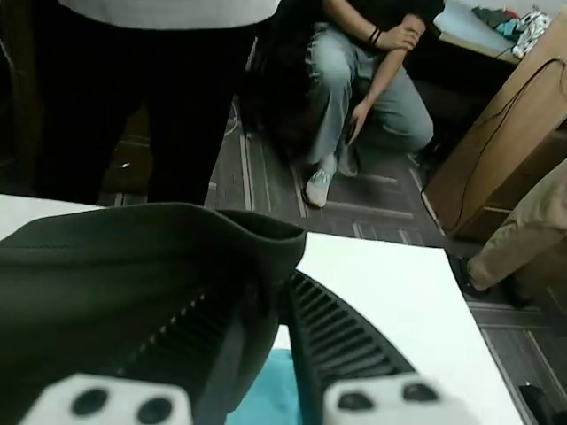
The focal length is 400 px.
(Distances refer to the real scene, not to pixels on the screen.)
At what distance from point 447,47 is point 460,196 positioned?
25.32 inches

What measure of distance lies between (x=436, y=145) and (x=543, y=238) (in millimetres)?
889

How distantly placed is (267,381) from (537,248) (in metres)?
1.296

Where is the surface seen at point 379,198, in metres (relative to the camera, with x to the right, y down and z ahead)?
(0.391, -0.064, 1.802)

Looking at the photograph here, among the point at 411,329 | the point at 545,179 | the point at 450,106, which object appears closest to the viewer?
the point at 411,329

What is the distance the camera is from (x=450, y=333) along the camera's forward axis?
0.523 metres

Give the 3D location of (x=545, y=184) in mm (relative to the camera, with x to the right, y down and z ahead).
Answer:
(815, -91, 1297)

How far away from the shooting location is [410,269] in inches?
22.70

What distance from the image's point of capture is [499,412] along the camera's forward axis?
46.8 centimetres

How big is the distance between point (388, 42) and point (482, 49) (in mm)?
511

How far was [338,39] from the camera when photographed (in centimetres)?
139.3

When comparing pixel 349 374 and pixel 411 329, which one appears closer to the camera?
pixel 349 374

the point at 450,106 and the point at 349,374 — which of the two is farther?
the point at 450,106

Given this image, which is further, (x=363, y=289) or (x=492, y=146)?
(x=492, y=146)

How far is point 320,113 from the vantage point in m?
1.466

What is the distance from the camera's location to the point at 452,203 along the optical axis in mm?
1814

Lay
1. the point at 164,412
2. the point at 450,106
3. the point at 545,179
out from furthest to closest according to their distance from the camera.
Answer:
the point at 450,106
the point at 545,179
the point at 164,412

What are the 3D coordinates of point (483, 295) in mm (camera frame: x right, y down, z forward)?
(775, 336, 1635)

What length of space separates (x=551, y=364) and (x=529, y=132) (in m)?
0.874

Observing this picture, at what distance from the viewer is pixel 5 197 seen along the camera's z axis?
0.452 meters

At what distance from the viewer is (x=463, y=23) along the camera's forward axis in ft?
5.719

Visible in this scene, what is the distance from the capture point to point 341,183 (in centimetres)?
178.6

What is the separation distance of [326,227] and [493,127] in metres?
0.809
